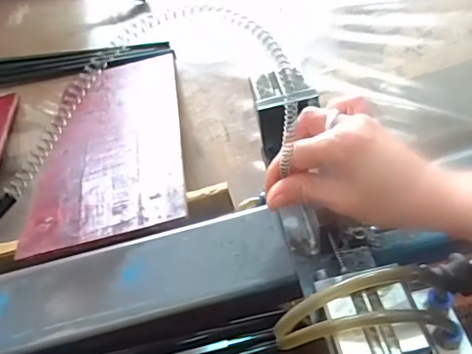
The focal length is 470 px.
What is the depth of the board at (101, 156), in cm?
58.0
